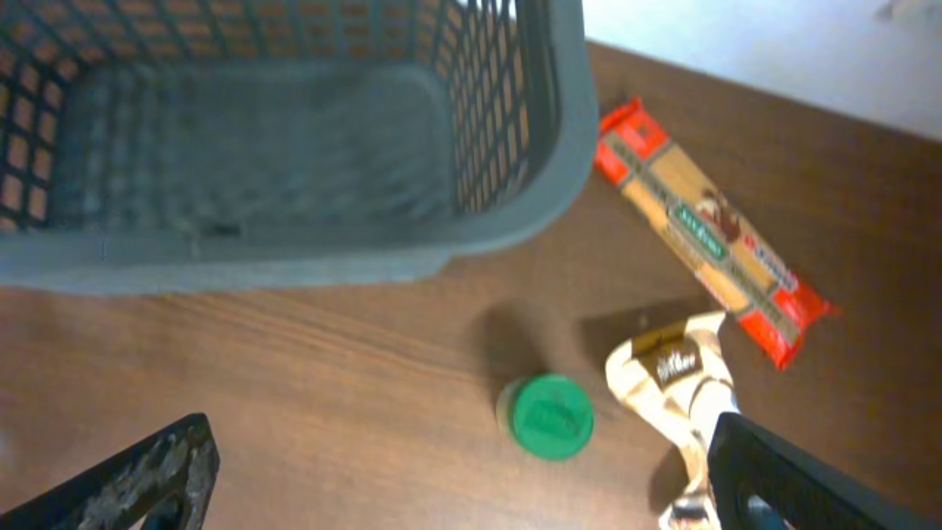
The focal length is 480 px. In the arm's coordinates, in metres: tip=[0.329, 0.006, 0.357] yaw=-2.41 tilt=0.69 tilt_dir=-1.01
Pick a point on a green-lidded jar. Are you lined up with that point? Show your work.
Green-lidded jar: pixel (545, 405)
Going straight down, the gripper lands at: (416, 397)
Error right in the picture ≈ 0.101 m
Error up in the picture ≈ -0.004 m
Picture right, in the arm's axes = (cos(yaw), sin(yaw)) = (cos(-2.41), sin(-2.41)) = (-0.744, -0.668)
Picture up, in the arm's axes = (-sin(yaw), cos(yaw)) = (0.668, -0.744)
Move = error right × picture right + error up × picture up = 0.101 × (-0.744, -0.668) + (-0.004) × (0.668, -0.744) = (-0.078, -0.064) m
Target = tip + move = (0.329, 0.006) + (-0.078, -0.064) = (0.251, -0.058) m
Distance to move = √((-0.078)² + (-0.064)²) = 0.101 m
Lined up (within 0.02 m)? 0.101 ≥ 0.02, so no
